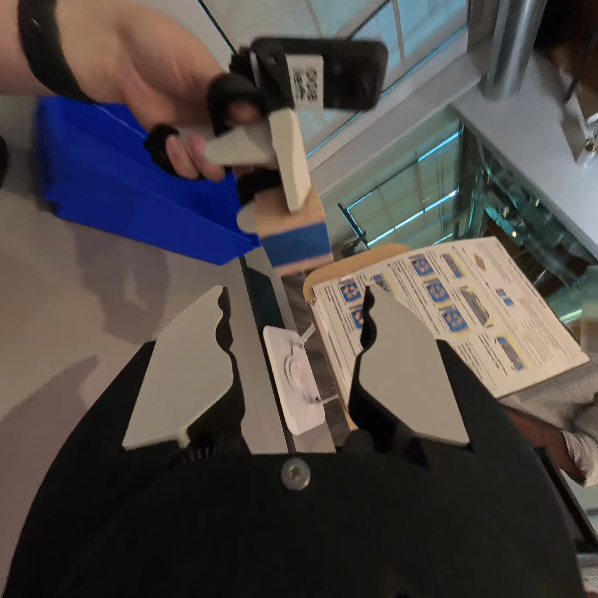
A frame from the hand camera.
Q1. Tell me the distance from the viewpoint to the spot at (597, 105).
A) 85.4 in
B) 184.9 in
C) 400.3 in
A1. A

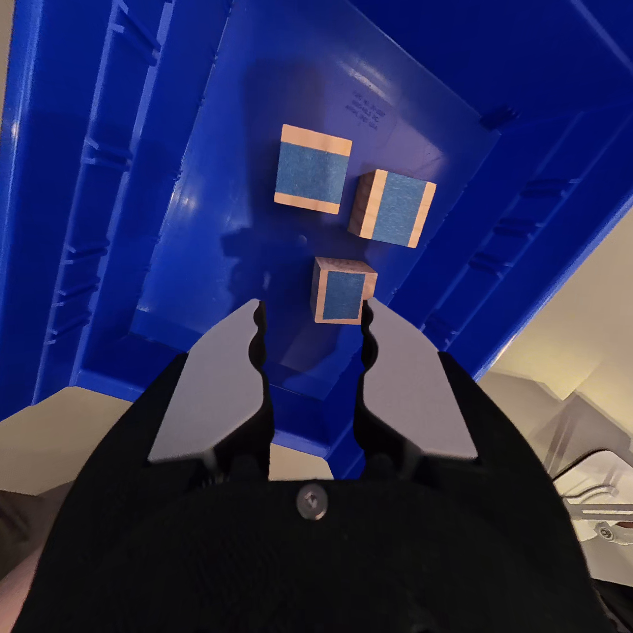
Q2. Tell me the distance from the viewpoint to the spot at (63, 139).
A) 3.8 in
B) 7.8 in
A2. A

